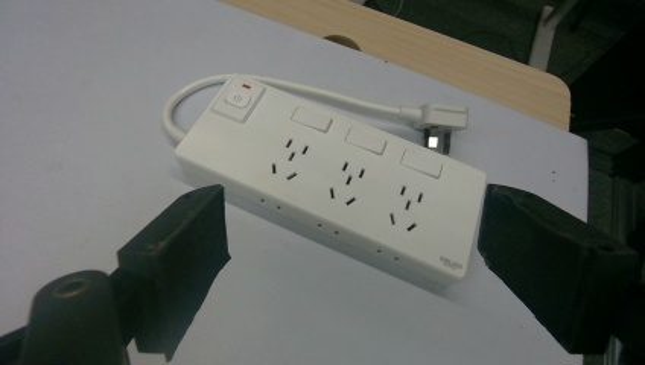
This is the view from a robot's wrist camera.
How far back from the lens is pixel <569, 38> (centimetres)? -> Roughly 133.1 cm from the viewpoint.
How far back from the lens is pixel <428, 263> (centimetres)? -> Roughly 21.1 cm from the viewpoint.
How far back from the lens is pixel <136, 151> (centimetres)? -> Roughly 25.4 cm from the viewpoint.
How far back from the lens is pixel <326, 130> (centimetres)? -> Roughly 24.6 cm from the viewpoint.
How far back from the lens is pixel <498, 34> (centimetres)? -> Roughly 130.9 cm from the viewpoint.
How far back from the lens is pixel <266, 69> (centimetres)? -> Roughly 30.2 cm from the viewpoint.
